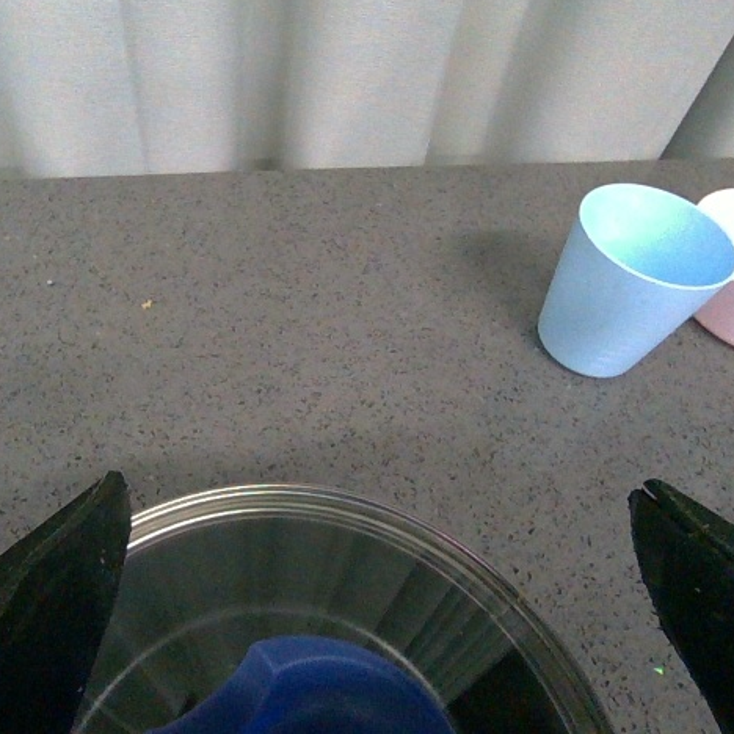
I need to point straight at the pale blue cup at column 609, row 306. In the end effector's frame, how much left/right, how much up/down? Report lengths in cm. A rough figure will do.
13 cm right, 5 cm down.
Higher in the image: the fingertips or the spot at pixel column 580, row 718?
The fingertips.
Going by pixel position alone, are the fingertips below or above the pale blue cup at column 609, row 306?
Below.
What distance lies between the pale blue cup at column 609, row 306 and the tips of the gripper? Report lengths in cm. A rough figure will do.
24 cm.
